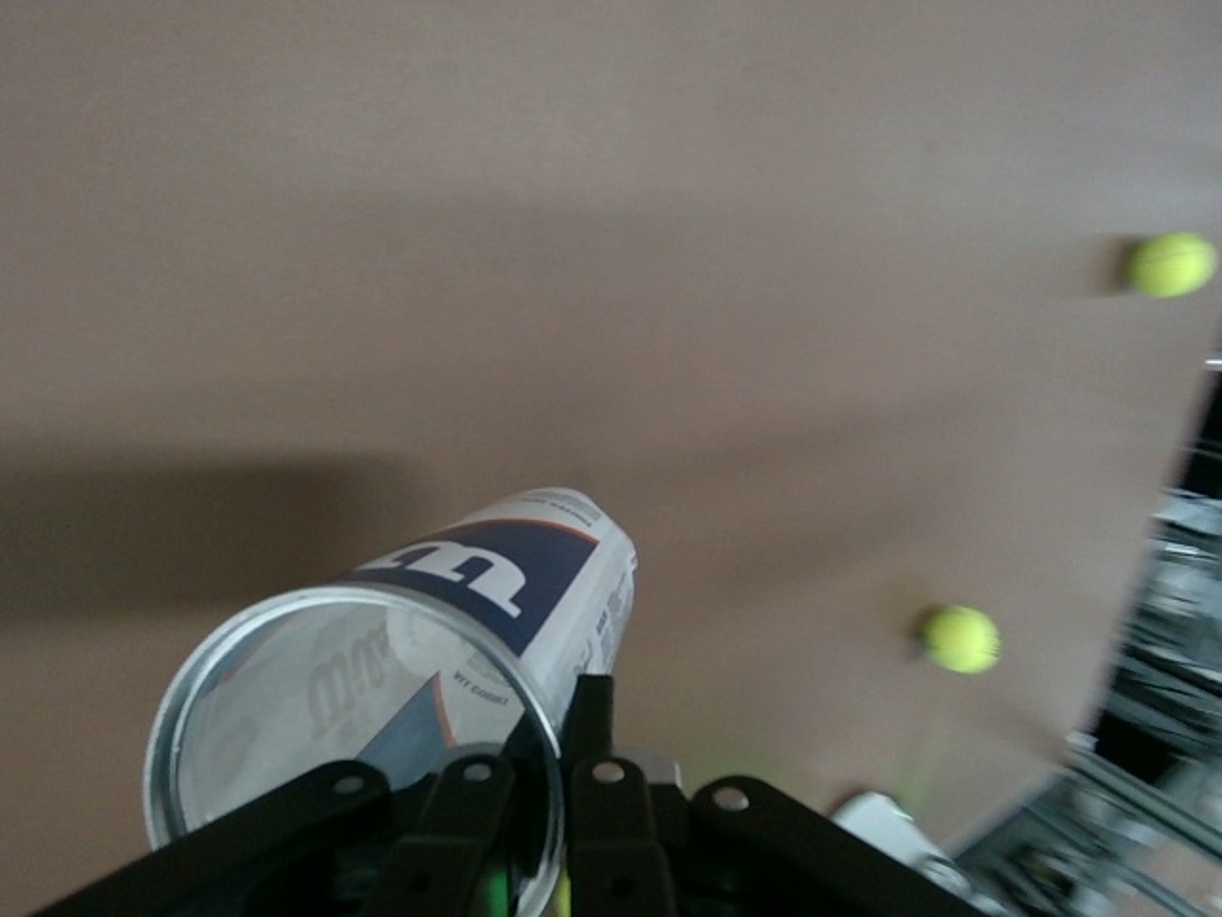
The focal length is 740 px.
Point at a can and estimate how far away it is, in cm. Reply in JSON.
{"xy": [312, 682], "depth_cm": 18.4}
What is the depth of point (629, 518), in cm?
50.3
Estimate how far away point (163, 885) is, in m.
0.090
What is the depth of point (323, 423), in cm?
36.4
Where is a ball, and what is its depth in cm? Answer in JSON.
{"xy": [1177, 262], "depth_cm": 77.9}
